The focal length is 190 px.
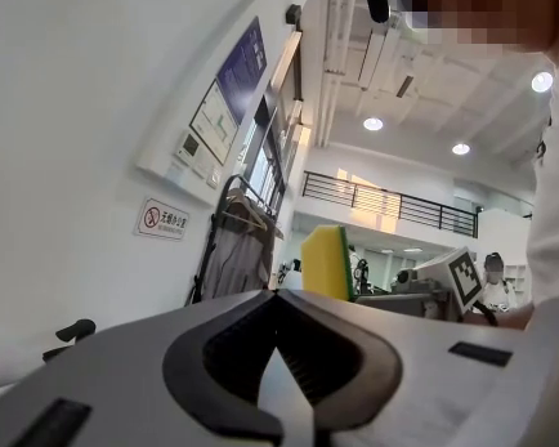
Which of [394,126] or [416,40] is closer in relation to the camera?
[416,40]

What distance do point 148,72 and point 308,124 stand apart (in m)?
4.67

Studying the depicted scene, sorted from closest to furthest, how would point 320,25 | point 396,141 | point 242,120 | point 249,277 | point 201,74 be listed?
point 201,74
point 242,120
point 249,277
point 320,25
point 396,141

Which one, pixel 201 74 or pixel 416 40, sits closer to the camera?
pixel 201 74

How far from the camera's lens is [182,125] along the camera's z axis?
0.51 meters

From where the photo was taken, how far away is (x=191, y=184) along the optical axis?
0.66 m

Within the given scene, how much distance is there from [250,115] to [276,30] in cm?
65.9

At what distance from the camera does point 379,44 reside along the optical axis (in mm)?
2701

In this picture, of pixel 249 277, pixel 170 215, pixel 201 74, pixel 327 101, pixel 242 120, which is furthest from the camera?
pixel 327 101

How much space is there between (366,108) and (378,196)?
94.51 inches

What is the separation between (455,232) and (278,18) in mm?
6207

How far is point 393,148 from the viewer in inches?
182.14

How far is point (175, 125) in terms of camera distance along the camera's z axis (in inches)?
19.13

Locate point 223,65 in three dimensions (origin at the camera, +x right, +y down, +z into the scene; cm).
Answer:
(-22.0, -60.4, 57.3)

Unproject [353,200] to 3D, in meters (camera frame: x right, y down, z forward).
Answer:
(1.902, -0.561, 4.742)

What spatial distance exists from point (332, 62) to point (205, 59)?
4.12 metres

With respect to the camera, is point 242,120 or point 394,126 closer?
point 242,120

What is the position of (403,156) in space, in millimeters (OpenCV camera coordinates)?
(3457, -1746, 4565)

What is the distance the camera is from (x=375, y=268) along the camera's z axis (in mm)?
5247

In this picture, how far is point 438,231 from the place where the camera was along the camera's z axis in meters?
4.36

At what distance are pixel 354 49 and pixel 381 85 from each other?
112.0 centimetres

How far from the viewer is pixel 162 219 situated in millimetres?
617

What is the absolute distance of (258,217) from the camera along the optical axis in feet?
3.58
